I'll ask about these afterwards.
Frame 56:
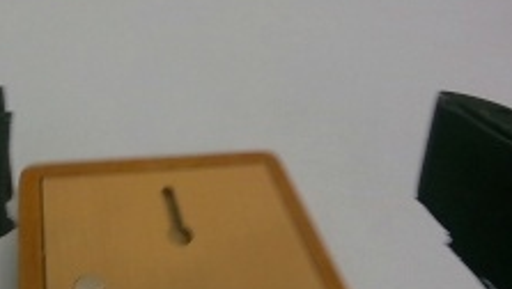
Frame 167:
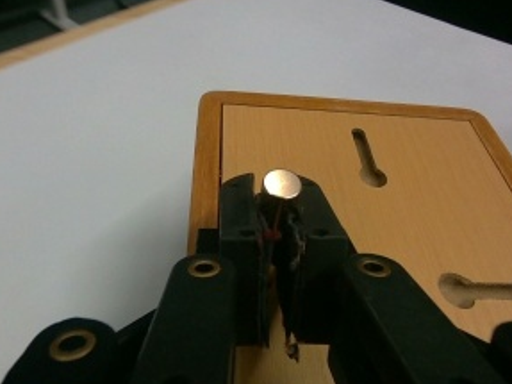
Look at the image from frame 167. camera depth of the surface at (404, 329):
57 millimetres.
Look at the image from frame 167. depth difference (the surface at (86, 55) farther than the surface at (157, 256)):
124 millimetres.
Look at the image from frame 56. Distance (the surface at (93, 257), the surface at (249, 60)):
196 millimetres.
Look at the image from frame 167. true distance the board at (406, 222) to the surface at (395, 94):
260 millimetres.
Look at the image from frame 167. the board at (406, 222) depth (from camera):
109 millimetres.
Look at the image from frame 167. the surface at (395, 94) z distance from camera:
339 millimetres.
